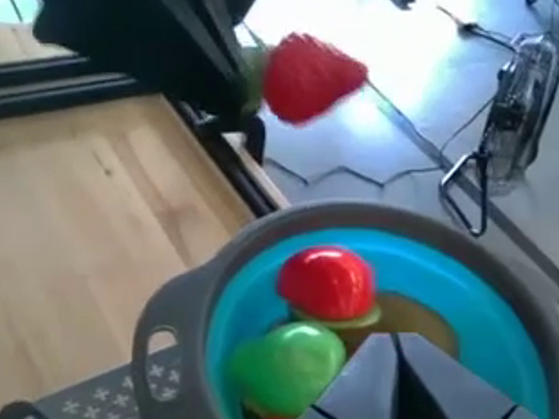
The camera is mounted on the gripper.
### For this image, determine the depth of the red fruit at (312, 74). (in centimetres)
~19.1 centimetres

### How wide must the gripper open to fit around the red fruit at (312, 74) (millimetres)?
~30 millimetres

